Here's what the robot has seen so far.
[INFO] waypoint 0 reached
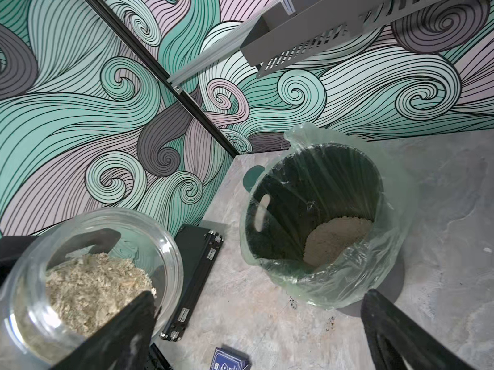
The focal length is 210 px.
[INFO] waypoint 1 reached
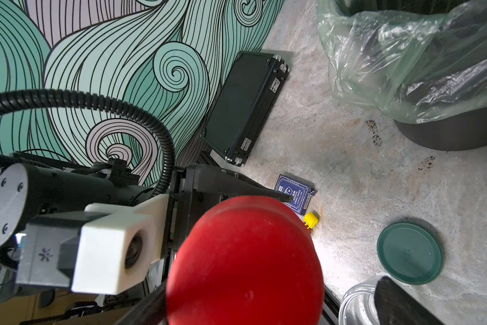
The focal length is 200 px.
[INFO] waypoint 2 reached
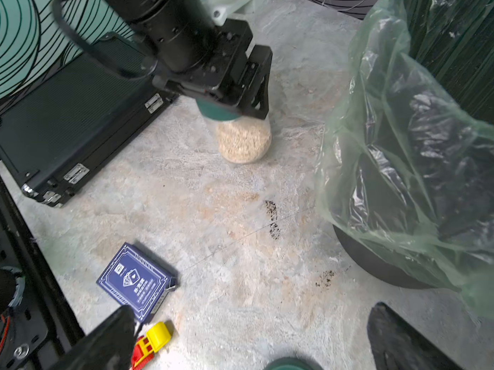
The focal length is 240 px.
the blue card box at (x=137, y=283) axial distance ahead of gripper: 15.8 centimetres.
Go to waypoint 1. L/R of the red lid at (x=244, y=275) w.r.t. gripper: Left.
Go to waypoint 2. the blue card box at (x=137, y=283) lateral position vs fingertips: 14.6 centimetres left.
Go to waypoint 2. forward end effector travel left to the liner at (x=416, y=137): 4.7 centimetres.
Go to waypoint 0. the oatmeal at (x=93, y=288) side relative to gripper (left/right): Left.
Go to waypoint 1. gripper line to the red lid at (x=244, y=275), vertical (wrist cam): 2.2 centimetres up.
